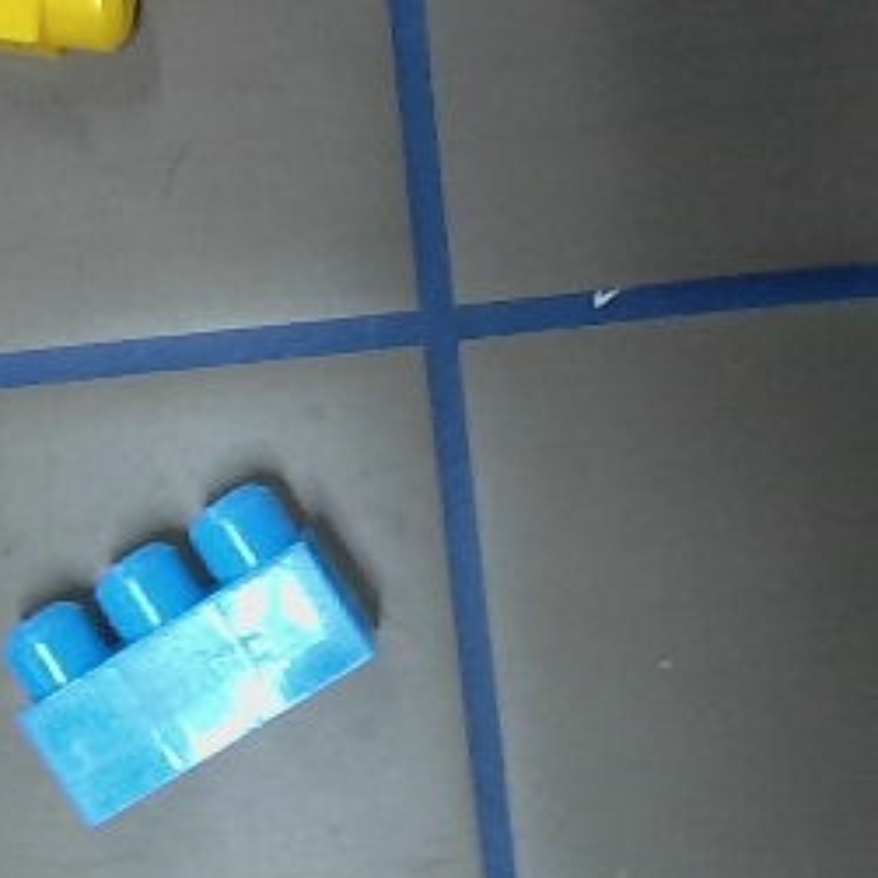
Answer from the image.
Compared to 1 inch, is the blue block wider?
Yes
